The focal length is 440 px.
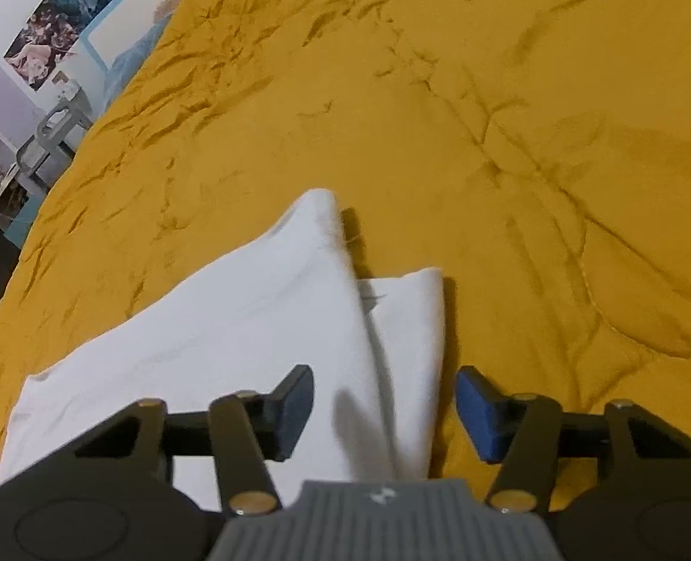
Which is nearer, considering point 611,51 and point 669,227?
point 669,227

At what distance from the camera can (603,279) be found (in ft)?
0.469

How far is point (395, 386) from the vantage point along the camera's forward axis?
16.6 cm

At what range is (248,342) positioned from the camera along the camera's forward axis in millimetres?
209

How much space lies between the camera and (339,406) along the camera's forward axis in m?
0.160

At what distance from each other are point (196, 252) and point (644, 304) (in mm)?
323

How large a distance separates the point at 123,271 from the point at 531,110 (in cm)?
43.0

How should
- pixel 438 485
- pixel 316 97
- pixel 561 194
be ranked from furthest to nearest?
1. pixel 316 97
2. pixel 561 194
3. pixel 438 485

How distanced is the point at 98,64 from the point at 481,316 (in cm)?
206.0

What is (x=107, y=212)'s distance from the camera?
2.390 feet

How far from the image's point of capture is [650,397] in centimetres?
11.0

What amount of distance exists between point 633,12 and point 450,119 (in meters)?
0.175

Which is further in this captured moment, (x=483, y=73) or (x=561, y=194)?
(x=483, y=73)

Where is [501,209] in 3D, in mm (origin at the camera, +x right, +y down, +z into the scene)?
(71, -33, 194)

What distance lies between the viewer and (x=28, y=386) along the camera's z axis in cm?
41.4

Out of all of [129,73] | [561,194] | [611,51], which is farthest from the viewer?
[129,73]

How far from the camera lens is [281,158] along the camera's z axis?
1.218ft

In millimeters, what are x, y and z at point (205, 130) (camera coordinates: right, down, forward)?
(-202, -211, 587)

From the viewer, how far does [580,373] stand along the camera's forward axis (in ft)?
0.432

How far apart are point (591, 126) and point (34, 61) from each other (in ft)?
7.611

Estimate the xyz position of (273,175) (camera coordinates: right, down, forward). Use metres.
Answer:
(-0.061, -0.087, 0.360)

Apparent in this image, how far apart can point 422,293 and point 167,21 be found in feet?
4.691

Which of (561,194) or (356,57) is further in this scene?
(356,57)
